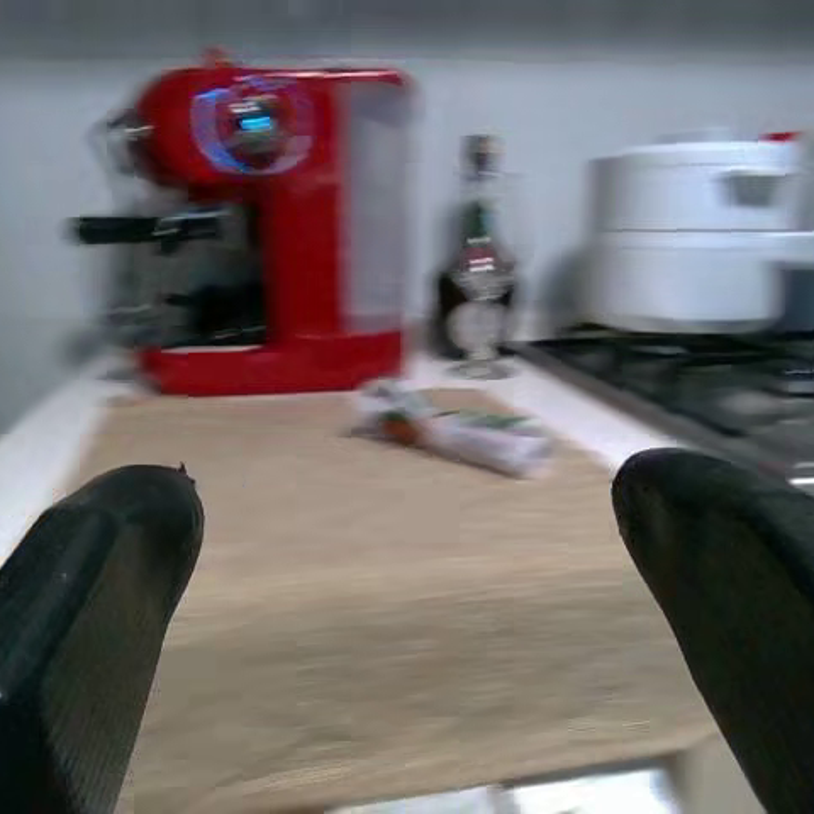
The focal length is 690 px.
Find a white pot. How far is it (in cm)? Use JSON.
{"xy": [696, 185], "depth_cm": 57.0}
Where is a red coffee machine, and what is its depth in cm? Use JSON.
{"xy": [295, 151], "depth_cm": 52.1}
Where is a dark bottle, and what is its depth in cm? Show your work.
Position in the image: (477, 280)
Endpoints: (466, 358), (493, 138)
Apparent size = √((493 − 466)² + (358 − 138)²) = 222 px
Physical size ≈ 22.0 cm
Distance from the camera = focal length × physical size / apparent size = 690 × 22.0 / 222 = 68.4 cm
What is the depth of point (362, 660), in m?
0.27
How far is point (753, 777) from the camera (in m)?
0.07
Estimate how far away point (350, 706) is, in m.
0.27
